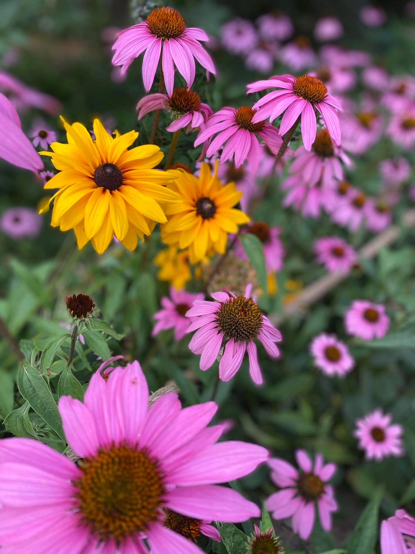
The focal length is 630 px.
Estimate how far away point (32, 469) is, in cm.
35.6
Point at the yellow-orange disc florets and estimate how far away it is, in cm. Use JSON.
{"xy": [166, 23], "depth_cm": 46.7}
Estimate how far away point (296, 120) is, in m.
0.465
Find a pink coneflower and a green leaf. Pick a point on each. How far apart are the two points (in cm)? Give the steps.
Pink coneflower: pixel (165, 44), depth ~ 46.4 cm
Green leaf: pixel (39, 397), depth ~ 42.7 cm
Gap across the image ~ 26.6 cm
Depth gap = 46.4 - 42.7 = 3.7 cm
Total distance = sqrt(gap across the image**2 + depth gap**2) = sqrt(26.6**2 + 3.7**2) = 26.9 cm
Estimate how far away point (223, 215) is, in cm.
53.3
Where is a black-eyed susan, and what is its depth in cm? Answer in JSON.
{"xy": [108, 187], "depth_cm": 44.4}
